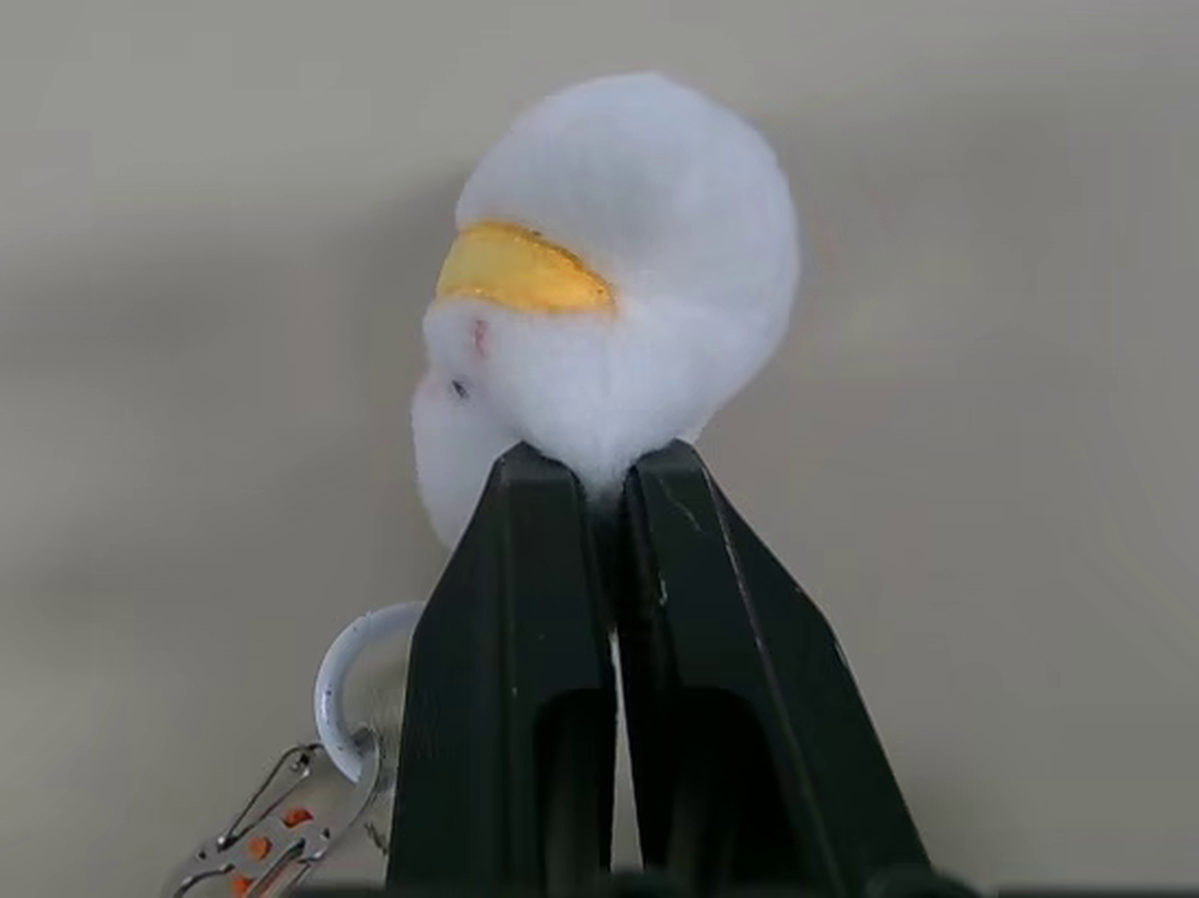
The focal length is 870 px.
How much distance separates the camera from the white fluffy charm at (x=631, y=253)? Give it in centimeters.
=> It's about 8.6 centimeters away.
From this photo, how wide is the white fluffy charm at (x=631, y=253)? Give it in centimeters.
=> Best guess: 4.3 centimeters.
